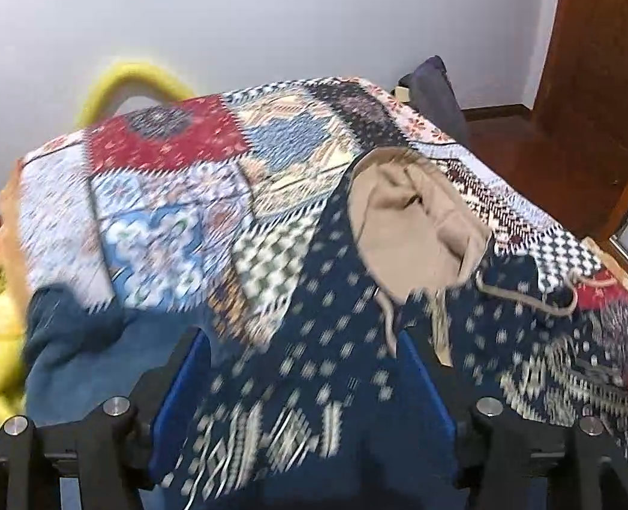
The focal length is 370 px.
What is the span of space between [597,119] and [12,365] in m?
2.288

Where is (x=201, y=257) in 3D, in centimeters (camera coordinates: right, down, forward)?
(-13.9, 0.4, 44.5)

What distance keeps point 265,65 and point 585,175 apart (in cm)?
165.7

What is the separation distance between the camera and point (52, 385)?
0.278 metres

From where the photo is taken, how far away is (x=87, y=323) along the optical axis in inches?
12.17

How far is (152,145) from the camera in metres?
0.484

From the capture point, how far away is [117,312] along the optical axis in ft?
1.171

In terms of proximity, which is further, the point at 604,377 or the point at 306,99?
the point at 306,99

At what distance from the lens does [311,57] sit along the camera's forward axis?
1.233m

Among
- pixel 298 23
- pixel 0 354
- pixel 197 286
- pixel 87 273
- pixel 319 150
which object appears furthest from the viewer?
pixel 298 23

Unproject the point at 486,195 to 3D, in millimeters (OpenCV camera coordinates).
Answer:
(275, -93, 539)

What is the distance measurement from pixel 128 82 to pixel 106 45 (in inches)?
6.03

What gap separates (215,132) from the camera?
53.4cm

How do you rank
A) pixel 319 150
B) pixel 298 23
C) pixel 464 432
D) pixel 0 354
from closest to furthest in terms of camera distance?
1. pixel 464 432
2. pixel 0 354
3. pixel 319 150
4. pixel 298 23

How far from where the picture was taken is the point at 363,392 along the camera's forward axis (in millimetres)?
276

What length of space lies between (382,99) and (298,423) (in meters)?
0.618

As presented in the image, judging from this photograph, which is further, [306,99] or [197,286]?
[306,99]

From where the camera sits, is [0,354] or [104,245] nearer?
[0,354]

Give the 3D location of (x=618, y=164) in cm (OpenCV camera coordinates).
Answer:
(158.7, -44.8, 138.6)

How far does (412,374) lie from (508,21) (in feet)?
6.690

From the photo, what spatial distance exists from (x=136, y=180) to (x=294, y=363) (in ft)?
1.002

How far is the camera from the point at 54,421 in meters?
0.255

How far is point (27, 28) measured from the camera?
70.9 centimetres
